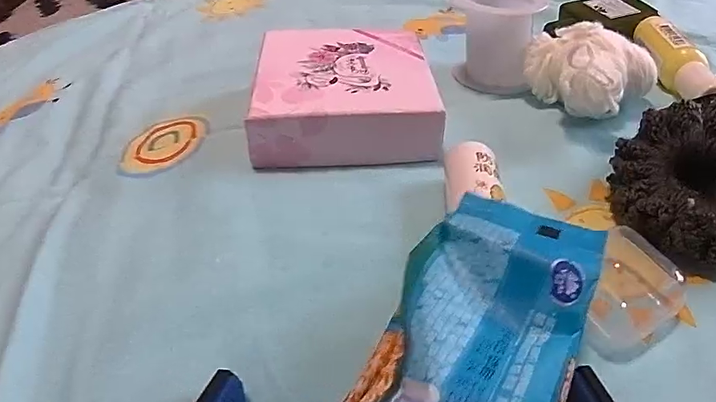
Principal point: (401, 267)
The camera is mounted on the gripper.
Identify the blue wrapper and give its position relative to the camera as x, y, z in cm, using the axes x right, y down, z forward. (1.1, 2.9, 9.4)
